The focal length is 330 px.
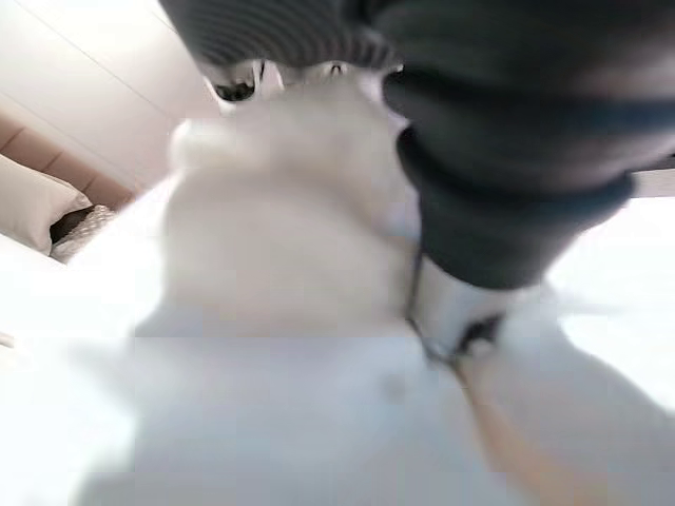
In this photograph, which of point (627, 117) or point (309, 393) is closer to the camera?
point (627, 117)

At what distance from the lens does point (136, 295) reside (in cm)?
8.9

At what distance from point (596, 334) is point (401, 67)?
10.2 cm

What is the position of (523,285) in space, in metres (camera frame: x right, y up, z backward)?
(0.045, -0.004, -0.082)

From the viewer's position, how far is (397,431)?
0.088 m

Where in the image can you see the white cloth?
(286, 242)

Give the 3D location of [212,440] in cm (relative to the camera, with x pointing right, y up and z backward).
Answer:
(-3.2, -4.1, -8.0)

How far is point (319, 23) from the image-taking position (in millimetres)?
68

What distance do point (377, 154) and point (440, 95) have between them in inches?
1.56

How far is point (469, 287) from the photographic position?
0.288 feet

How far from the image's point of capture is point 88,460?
3.06 inches

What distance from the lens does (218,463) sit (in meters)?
0.079

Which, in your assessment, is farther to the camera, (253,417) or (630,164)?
(253,417)

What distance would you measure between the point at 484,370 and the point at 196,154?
0.107 m

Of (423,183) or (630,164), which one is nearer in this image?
(630,164)

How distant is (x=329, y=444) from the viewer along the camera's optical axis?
0.084 m

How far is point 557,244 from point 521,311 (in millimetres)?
37

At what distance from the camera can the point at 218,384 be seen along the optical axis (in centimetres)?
8.4
